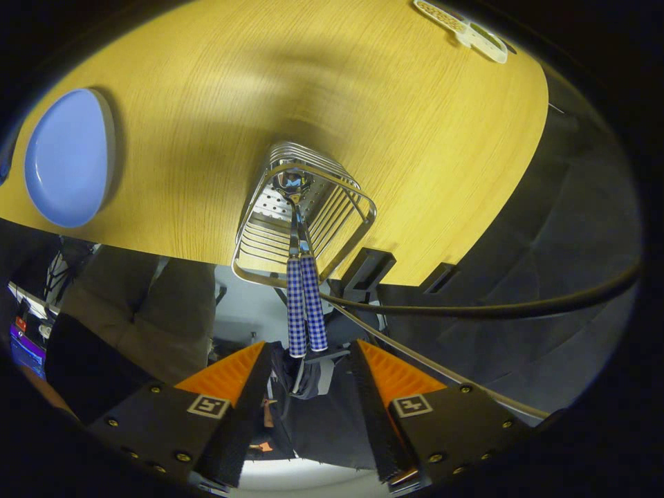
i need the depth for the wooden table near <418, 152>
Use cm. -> 22cm.
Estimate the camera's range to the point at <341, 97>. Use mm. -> 164mm.
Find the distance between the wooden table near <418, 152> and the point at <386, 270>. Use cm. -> 20cm.
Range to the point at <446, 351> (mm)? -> 721mm.
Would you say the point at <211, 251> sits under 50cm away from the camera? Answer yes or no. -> Yes.
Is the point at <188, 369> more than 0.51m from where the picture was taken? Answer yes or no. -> No.
